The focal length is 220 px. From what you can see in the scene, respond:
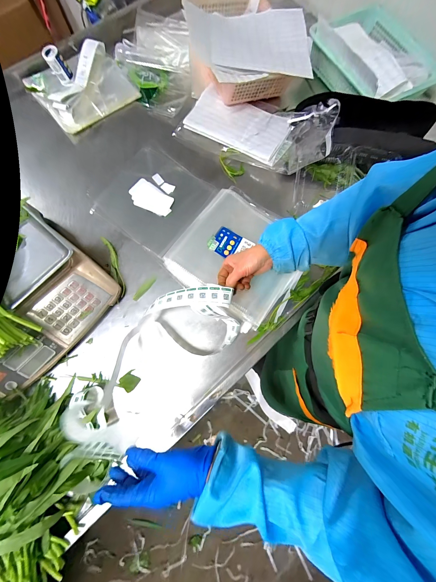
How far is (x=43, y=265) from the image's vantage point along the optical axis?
18.70 inches

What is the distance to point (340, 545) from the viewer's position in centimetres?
23.3

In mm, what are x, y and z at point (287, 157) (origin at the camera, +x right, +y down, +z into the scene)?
(211, -405, 676)

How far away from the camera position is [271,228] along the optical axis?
441 millimetres

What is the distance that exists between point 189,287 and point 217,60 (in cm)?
79.0

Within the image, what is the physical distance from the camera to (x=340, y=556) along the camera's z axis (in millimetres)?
228

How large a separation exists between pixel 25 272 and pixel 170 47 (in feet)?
3.38

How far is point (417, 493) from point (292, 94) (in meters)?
1.21

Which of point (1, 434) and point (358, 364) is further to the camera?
point (1, 434)

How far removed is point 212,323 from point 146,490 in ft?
1.07

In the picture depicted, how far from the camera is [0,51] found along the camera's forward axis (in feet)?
5.11

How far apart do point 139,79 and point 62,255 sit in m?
0.73

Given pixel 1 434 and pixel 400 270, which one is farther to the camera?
pixel 1 434

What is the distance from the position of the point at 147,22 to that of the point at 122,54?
0.963 feet

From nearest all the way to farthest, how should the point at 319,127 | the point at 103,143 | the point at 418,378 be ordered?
the point at 418,378 < the point at 319,127 < the point at 103,143

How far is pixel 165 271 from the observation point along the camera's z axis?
576 millimetres

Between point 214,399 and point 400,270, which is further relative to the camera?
point 214,399

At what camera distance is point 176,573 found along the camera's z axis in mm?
1021

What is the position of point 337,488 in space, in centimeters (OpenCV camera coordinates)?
(15.2, 25.1, 28.3)

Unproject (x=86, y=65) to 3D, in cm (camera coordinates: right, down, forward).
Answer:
(-44.4, -76.3, 75.2)

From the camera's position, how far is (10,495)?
378 millimetres

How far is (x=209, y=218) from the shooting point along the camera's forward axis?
0.61 m

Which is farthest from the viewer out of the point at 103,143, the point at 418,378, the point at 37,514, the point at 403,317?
the point at 103,143
